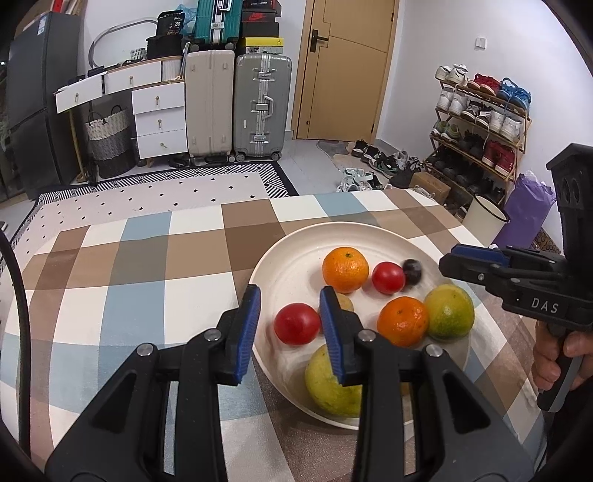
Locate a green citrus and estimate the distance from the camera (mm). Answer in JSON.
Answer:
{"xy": [449, 312], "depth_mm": 135}

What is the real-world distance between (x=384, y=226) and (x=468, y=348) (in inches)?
7.63

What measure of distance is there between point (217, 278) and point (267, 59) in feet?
4.490

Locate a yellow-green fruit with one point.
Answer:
(332, 382)

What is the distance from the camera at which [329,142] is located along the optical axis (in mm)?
2037

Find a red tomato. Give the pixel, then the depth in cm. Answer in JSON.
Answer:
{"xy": [297, 323], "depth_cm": 14.0}

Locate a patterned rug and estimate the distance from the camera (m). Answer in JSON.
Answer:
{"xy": [156, 193], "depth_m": 1.086}

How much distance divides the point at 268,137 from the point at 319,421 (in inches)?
58.80

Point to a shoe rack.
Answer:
[478, 122]

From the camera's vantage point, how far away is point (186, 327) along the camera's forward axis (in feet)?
0.512

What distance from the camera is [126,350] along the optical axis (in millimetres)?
127

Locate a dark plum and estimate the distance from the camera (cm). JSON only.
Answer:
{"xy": [412, 271], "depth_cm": 19.6}

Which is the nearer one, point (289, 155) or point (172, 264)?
point (172, 264)

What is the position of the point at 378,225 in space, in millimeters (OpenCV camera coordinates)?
(117, -8, 288)

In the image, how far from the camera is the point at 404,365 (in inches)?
2.56

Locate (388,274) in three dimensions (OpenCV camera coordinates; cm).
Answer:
(8.7, 3.7, 18.5)

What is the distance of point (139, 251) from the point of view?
20.7cm

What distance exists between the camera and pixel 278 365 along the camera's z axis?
13.4cm

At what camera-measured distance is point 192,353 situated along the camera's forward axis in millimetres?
64

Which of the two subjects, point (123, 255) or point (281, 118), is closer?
point (123, 255)

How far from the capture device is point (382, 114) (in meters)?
2.032

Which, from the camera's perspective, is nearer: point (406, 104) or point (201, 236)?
point (201, 236)

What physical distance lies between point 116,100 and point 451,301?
214.9 cm
